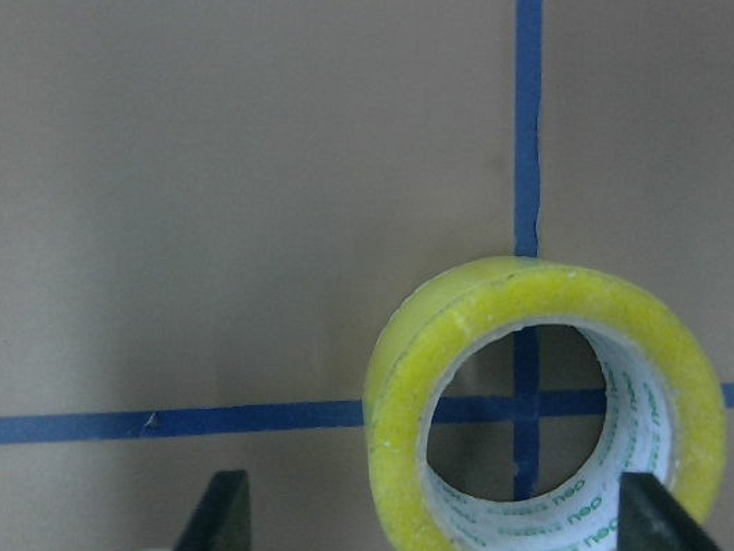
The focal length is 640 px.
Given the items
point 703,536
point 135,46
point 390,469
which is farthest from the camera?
point 135,46

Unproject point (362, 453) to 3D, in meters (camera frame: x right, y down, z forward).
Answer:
(-0.001, 0.060, 0.215)

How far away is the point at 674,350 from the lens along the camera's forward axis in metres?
0.165

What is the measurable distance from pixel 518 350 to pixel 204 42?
0.142 m

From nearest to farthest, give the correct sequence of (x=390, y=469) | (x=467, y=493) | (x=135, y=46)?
(x=390, y=469), (x=135, y=46), (x=467, y=493)

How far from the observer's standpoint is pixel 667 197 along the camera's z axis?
210 millimetres

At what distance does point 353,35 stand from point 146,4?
0.064 m

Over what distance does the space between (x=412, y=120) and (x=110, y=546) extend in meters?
0.172

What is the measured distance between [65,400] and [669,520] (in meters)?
0.178

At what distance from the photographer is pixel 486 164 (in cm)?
20.6

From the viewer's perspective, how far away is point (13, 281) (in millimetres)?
204

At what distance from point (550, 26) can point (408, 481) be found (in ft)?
0.480

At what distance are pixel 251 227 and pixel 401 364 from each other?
7.4 centimetres

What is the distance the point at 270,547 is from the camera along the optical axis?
0.217 metres

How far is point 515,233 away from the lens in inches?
8.22

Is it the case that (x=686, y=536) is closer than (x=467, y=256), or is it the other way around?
(x=686, y=536)

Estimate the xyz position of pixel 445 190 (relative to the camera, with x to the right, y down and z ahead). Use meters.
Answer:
(0.026, -0.028, 0.206)

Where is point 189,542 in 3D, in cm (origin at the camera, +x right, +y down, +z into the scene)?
(-3.2, 4.9, 11.9)

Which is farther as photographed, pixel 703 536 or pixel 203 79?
pixel 203 79

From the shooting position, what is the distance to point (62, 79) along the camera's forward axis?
0.198 metres

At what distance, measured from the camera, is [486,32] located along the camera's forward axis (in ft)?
0.660

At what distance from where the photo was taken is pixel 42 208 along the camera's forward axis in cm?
20.2
